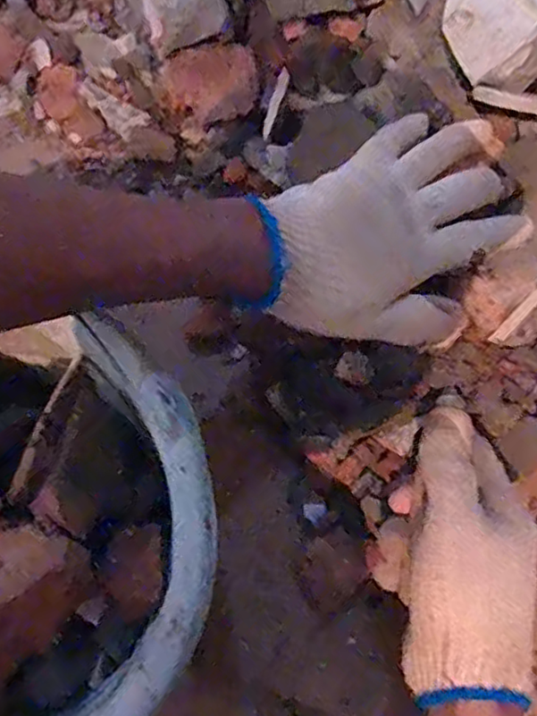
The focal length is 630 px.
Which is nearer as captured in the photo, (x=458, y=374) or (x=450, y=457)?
(x=450, y=457)

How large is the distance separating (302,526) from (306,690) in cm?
11.1

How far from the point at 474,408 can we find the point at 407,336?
0.082 metres

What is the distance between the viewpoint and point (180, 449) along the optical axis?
12.47 inches

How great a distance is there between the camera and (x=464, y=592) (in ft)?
1.025

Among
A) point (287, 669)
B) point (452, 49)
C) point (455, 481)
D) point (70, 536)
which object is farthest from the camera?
point (287, 669)

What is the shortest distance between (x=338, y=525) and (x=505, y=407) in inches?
5.62

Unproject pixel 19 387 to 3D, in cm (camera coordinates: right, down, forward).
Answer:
(-15.3, 1.8, 39.6)

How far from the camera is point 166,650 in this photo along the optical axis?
0.295m

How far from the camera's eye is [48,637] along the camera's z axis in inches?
12.90

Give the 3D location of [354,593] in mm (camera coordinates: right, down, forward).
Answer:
(61, 166, 441)

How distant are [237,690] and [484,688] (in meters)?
0.209

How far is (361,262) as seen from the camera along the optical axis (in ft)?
1.182

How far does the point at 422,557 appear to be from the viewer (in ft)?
1.087

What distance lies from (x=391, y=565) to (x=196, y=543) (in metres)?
0.126

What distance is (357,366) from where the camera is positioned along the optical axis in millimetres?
420

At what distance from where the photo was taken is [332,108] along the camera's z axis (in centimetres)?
45.2

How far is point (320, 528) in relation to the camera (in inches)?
17.57

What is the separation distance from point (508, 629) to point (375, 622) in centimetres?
14.2

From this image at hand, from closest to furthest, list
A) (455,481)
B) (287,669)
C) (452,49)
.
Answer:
(455,481), (452,49), (287,669)

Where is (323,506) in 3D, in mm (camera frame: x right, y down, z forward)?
(40, 105, 445)

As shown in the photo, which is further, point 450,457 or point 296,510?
point 296,510
